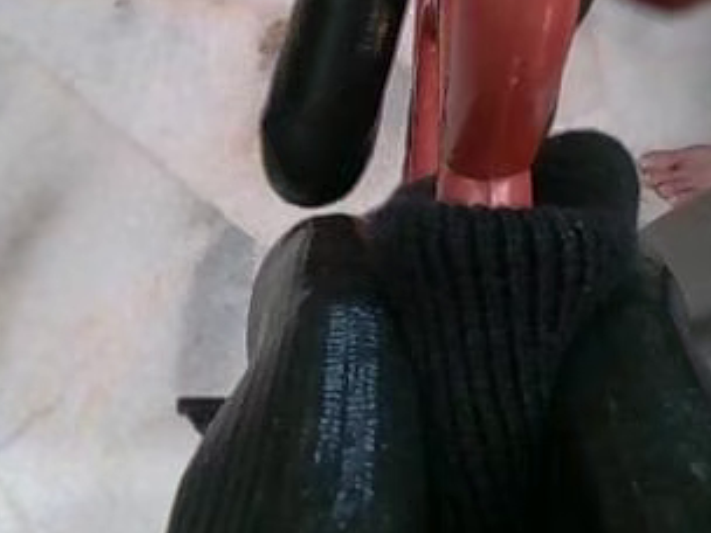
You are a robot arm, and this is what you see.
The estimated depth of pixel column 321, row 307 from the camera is 0.071 m.
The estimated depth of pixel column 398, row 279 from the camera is 0.073 m.
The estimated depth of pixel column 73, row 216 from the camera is 0.921 m.
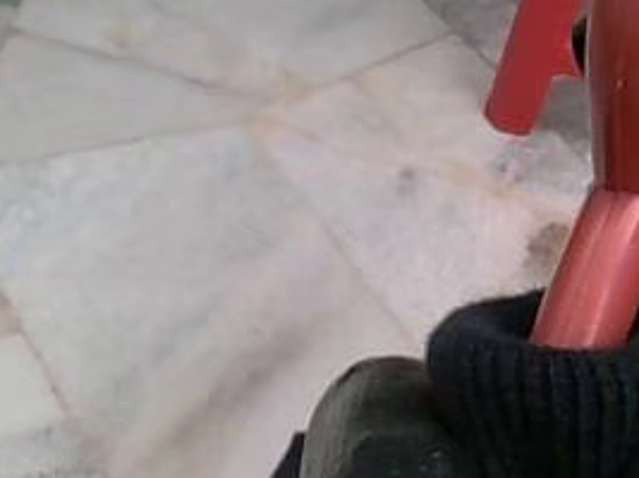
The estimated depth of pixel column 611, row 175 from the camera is 0.073 m.
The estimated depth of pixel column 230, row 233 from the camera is 1.059 m.
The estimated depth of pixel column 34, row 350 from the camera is 0.978 m.
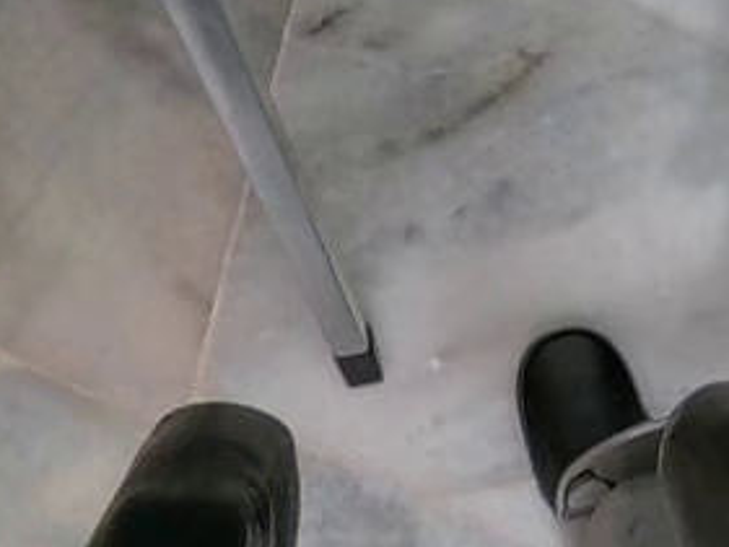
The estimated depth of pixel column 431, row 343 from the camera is 0.625 m.
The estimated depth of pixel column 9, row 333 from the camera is 0.654 m.
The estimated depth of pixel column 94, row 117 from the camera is 0.647 m.
